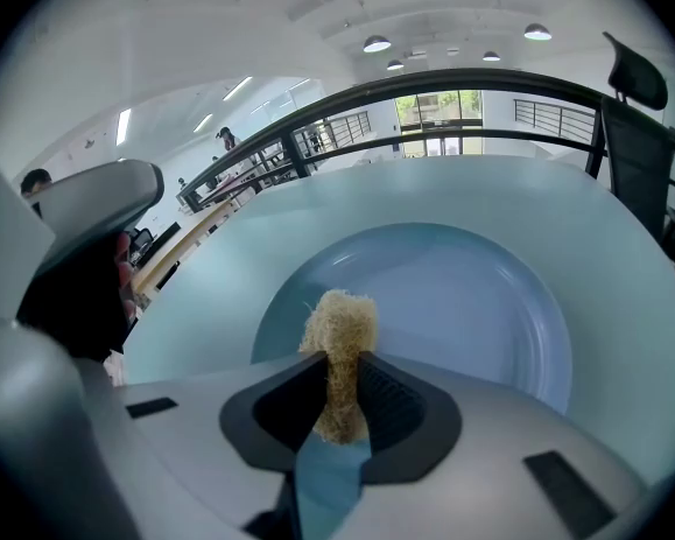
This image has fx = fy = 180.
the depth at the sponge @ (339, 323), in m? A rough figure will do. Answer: It's 0.11 m away.
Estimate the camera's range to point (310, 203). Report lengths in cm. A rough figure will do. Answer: That's 43 cm.
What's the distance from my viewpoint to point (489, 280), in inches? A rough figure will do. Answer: I'd estimate 5 in.
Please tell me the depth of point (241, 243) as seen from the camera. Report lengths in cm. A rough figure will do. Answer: Somewhere near 40 cm.
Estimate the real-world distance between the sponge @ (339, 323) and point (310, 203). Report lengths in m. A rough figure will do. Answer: Just about 0.39 m.
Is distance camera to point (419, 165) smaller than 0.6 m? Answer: Yep.
